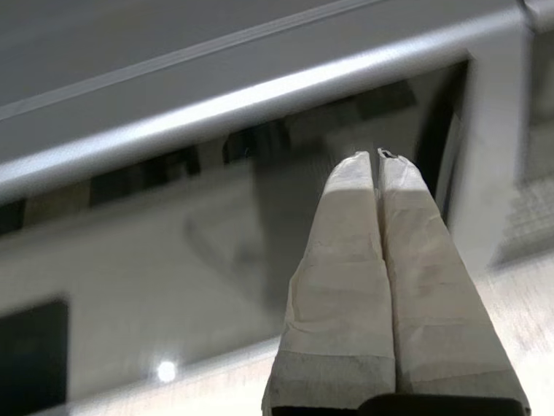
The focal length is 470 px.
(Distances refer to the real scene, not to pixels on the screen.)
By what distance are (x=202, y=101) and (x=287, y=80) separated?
0.030m

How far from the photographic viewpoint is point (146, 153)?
0.560ft

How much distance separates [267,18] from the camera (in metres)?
0.169

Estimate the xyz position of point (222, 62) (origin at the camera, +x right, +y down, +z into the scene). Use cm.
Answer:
(-1.9, -5.1, 16.6)

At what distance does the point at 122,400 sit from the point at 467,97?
0.373m

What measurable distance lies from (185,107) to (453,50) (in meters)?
0.095

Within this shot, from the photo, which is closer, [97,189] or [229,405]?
[97,189]

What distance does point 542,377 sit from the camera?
331mm

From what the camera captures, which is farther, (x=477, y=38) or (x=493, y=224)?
(x=493, y=224)

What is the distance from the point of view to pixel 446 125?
0.616 feet

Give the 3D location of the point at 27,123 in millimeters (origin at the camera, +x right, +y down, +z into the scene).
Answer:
(-89, -30, 176)

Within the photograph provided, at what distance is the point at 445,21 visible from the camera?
0.152m

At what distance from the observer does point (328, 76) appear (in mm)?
157

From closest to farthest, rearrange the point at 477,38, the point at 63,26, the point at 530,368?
the point at 477,38 → the point at 63,26 → the point at 530,368

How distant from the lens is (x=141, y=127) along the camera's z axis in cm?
16.5

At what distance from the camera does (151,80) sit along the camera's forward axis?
6.69 inches

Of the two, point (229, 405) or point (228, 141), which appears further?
point (229, 405)

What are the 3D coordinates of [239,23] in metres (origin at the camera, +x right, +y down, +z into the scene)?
(-0.013, -0.067, 0.171)

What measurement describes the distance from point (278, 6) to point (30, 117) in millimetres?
99

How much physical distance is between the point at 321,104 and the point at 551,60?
0.090 metres

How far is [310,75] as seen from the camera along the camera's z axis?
158 millimetres

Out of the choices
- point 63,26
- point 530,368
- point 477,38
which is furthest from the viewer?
point 530,368

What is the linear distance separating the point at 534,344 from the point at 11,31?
38.5cm
